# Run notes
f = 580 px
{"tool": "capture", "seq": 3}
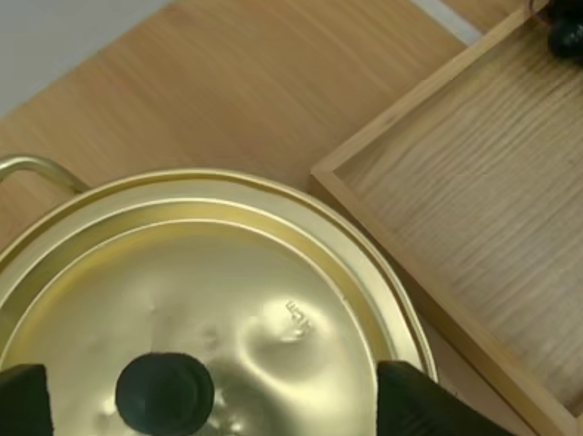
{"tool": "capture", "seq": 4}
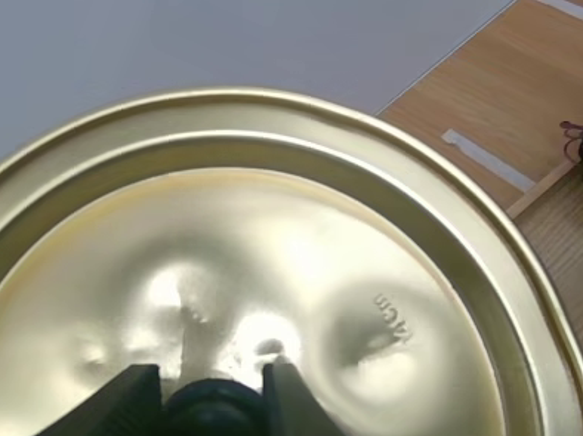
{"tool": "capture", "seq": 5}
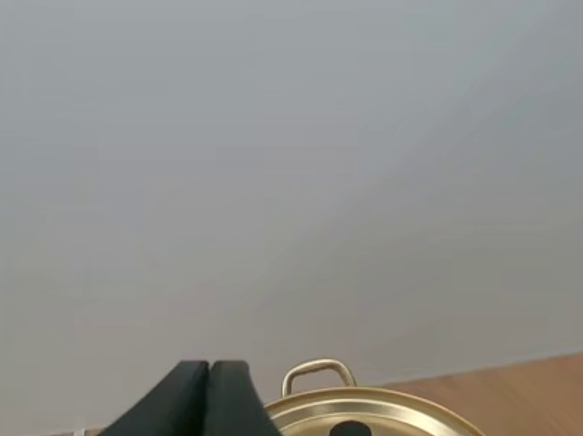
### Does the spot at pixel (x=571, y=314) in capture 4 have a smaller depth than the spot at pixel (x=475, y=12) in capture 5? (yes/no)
yes

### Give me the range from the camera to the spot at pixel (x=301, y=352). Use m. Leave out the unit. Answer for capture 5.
0.514

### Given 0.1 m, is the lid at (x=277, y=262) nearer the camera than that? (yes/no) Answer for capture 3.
no

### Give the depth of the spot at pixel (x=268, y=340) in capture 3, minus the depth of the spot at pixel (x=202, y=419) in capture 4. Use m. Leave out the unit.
0.085

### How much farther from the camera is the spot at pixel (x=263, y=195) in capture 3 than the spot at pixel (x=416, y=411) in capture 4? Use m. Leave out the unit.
0.071

